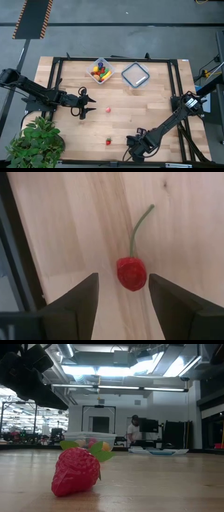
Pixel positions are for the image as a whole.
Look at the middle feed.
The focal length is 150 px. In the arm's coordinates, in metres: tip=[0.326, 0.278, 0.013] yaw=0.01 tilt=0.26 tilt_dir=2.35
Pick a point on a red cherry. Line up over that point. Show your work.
Red cherry: pixel (132, 273)
Where the gripper would land: (127, 279)
Error right in the image ≈ 0.003 m
Error up in the image ≈ 0.005 m
Image right, in the arm's axes = (cos(yaw), sin(yaw)) = (cos(0.01), sin(0.01)) = (1.000, 0.010)
Image up, in the arm's axes = (-sin(yaw), cos(yaw)) = (-0.010, 1.000)
Move = error right × image right + error up × image up = 0.003 × (1.000, 0.010) + 0.005 × (-0.010, 1.000) = (0.003, 0.005) m
Goal = tip + move = (0.326, 0.278) + (0.003, 0.005) = (0.329, 0.283) m
Length of the move = √(0.003² + 0.005²) = 0.006 m
Lined up before the move (within 0.02 m)? 0.006 < 0.02, so yes
